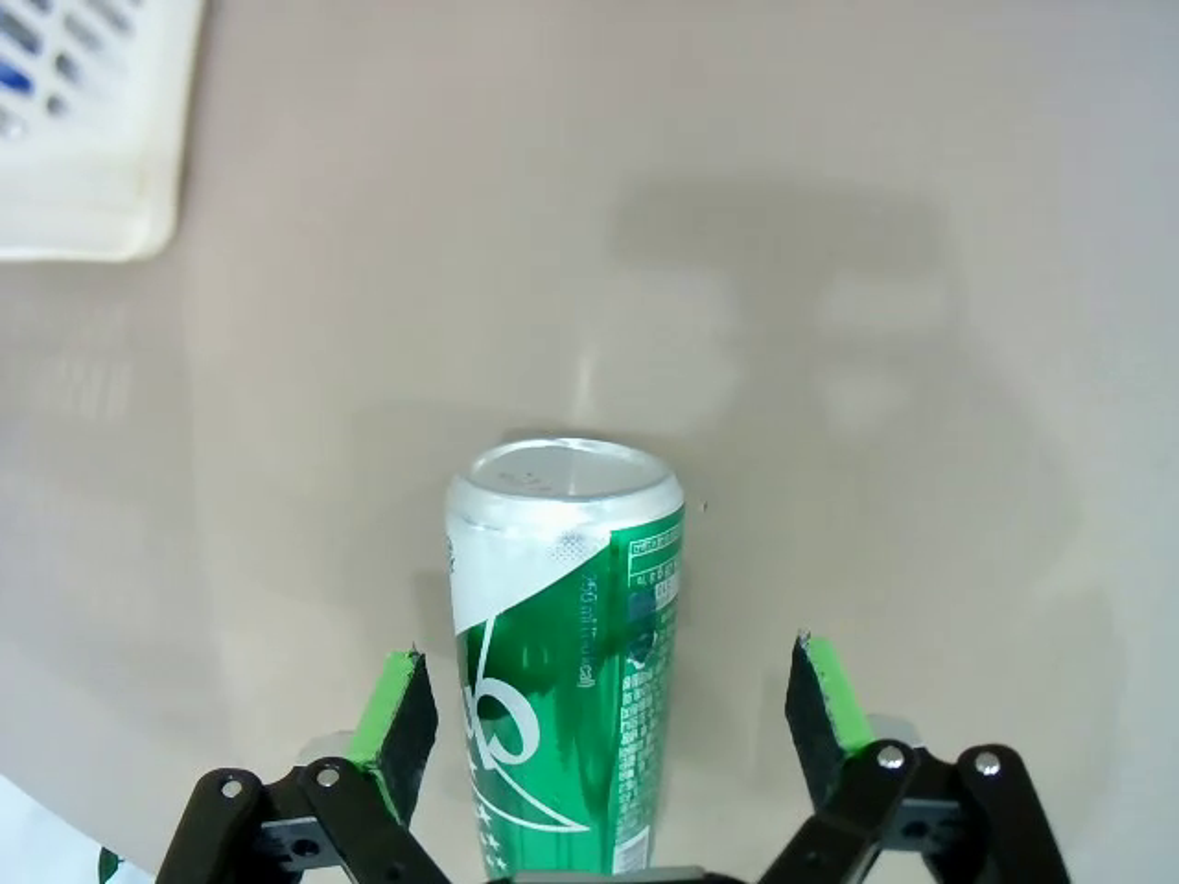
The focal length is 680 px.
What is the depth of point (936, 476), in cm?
16.4
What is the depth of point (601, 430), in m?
0.176
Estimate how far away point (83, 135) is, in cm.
16.2
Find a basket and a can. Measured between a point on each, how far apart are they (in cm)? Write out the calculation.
Basket: at (96, 72), depth ~ 15.0 cm
Can: at (562, 525), depth ~ 13.6 cm
Difference across the image ~ 20.3 cm
Depth difference = 15.0 - 13.6 = 1.4 cm
Distance = sqrt(difference across the image**2 + depth difference**2) = sqrt(20.3**2 + 1.4**2) = 20.3 cm
